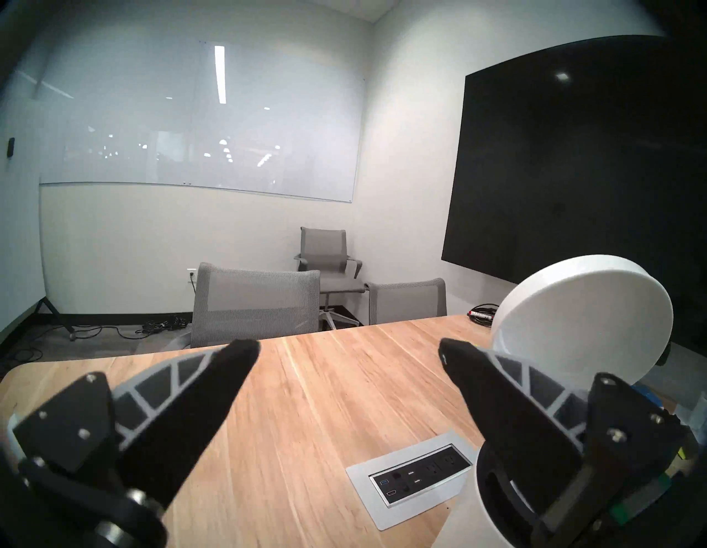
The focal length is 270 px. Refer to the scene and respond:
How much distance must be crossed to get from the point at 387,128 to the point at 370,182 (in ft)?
1.50

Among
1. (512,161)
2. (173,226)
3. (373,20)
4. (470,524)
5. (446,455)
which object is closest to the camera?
(470,524)

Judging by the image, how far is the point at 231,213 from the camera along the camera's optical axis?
7.151ft

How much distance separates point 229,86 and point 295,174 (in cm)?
87.7

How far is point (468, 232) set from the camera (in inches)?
48.59

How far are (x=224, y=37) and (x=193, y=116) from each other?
28.45 inches

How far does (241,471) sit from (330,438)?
0.17 metres

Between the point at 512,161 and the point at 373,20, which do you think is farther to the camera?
the point at 373,20

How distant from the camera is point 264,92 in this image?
205.2 cm

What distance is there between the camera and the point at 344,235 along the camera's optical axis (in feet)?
8.41

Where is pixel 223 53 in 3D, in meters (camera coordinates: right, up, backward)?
(-1.031, 1.752, -1.837)

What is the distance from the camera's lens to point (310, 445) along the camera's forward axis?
0.46 m

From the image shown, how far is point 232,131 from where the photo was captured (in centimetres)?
202.9

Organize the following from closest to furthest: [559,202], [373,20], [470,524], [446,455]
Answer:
[470,524] → [446,455] → [559,202] → [373,20]

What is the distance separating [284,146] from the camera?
87.83 inches

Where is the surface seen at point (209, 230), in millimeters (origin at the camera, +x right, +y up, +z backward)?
(-1179, 344, -2140)

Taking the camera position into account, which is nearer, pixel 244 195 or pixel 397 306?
pixel 397 306

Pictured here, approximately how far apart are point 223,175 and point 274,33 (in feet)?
4.25

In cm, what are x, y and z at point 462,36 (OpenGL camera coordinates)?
(63.1, 134.6, -129.7)

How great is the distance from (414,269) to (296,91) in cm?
181.3

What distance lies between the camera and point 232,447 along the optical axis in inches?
16.67

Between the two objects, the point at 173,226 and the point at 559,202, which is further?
the point at 173,226

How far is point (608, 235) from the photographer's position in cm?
70.2
